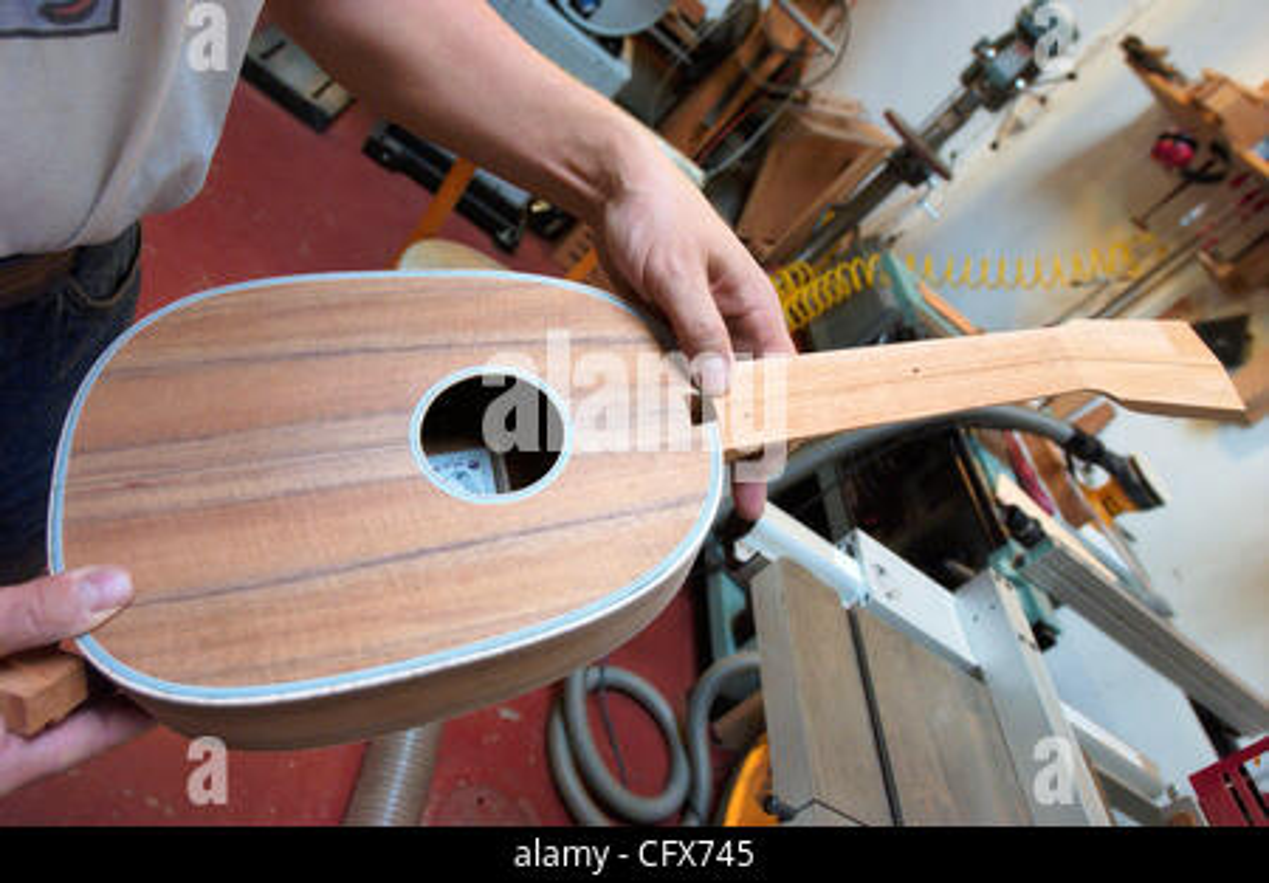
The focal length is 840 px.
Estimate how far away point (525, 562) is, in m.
0.304
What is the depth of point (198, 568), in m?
0.283
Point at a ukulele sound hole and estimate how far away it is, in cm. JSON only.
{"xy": [492, 438], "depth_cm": 39.1}
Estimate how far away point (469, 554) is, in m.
0.301
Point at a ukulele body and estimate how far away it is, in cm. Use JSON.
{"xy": [365, 503], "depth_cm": 30.6}
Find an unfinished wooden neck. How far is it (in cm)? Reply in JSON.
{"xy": [977, 382], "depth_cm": 39.5}
